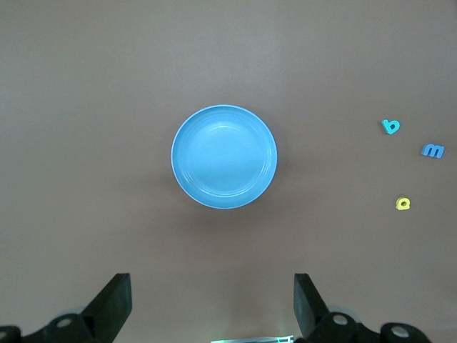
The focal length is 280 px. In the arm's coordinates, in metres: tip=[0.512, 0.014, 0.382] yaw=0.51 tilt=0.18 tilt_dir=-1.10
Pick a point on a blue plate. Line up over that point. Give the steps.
Blue plate: at (224, 155)
Spot straight below the gripper: (226, 154)
Offset right in the image ≈ -0.004 m
Offset up in the image ≈ -0.003 m
Image right, in the arm's axes = (cos(yaw), sin(yaw)) = (cos(0.51), sin(0.51)) = (0.873, 0.488)
Image up, in the arm's axes = (-sin(yaw), cos(yaw)) = (-0.488, 0.873)
Move = offset right · image right + offset up · image up = -0.004 · (0.873, 0.488) + (-0.003) · (-0.488, 0.873) = (-0.002, -0.005) m
Target = tip + move = (0.512, 0.014) + (-0.002, -0.005) = (0.510, 0.009) m
Distance to move = √((-0.002)² + (-0.005)²) = 0.005 m
Lined up before moving (within 0.02 m)? 0.005 < 0.02, so yes
